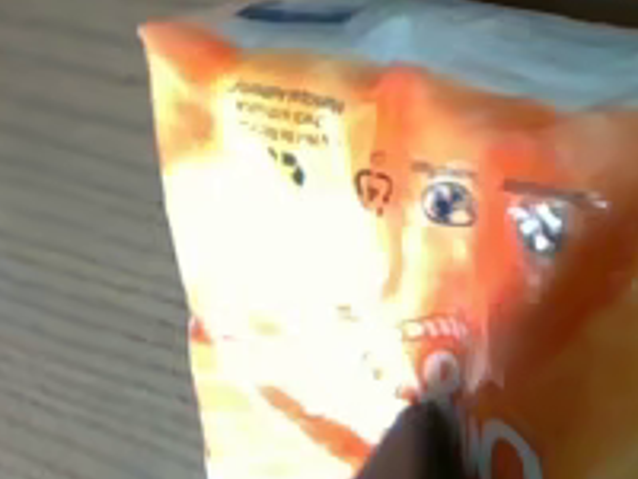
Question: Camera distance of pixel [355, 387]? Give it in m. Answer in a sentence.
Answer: Pixel [355, 387] sits about 0.098 meters away.

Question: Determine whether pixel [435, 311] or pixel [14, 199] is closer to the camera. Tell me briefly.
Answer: Should be pixel [435, 311].

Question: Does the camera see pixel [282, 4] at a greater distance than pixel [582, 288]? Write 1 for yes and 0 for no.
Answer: 1

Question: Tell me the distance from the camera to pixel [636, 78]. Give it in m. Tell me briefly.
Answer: Maybe 0.077 meters.

